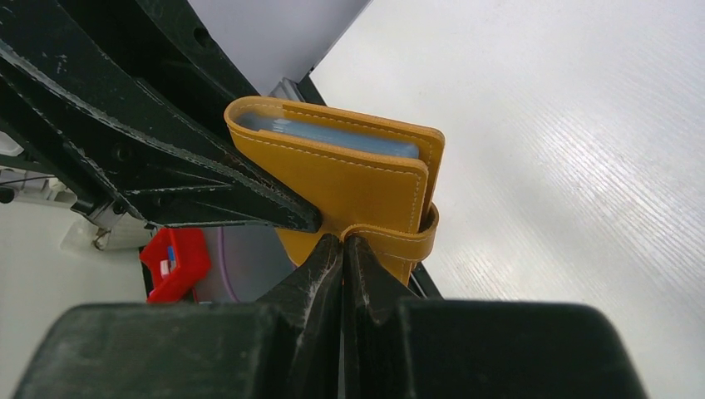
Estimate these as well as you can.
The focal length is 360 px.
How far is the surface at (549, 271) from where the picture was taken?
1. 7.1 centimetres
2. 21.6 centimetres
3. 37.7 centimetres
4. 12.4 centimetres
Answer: 3
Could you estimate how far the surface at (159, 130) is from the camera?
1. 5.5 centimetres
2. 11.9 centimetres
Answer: 2
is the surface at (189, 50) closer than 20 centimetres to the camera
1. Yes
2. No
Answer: 1
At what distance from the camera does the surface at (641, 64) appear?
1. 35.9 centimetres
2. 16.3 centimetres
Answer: 1
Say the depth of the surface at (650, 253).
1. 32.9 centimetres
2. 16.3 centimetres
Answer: 1
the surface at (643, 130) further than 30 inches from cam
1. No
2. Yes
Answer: 1
